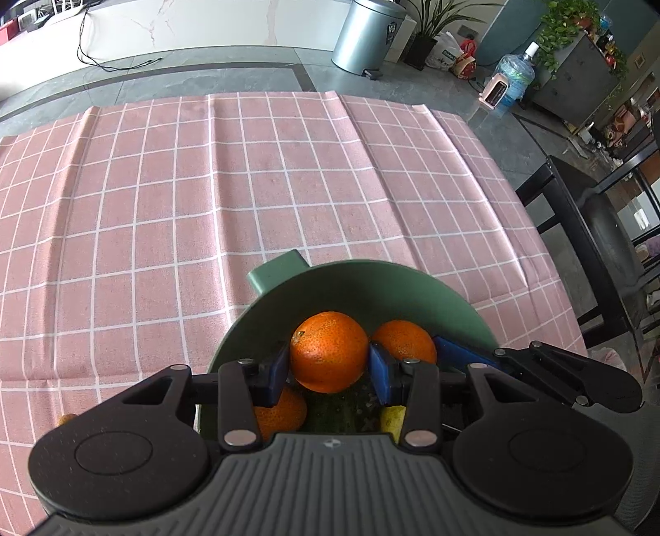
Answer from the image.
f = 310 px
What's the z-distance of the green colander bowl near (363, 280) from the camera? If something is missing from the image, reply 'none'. Roughly 19.4 cm from the viewpoint.
